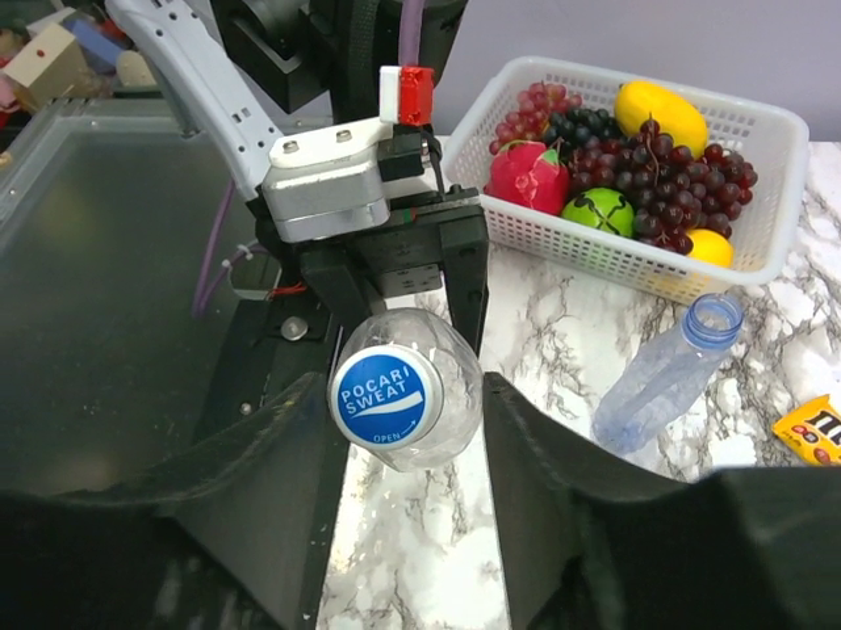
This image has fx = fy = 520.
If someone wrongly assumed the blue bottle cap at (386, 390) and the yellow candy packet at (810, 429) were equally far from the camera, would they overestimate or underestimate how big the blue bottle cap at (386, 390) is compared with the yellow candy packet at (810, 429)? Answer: overestimate
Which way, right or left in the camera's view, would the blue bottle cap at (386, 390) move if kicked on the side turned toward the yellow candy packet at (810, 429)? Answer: left
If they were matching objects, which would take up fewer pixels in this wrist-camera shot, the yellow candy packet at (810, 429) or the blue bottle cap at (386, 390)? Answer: the yellow candy packet
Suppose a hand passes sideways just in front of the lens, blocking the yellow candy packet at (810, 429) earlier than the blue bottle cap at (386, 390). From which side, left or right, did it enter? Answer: right
